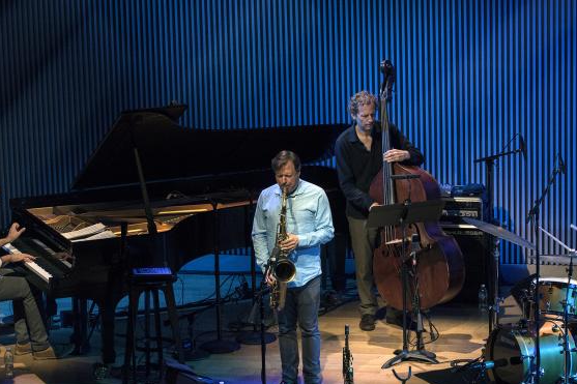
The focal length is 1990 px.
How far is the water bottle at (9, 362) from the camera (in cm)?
1448.4
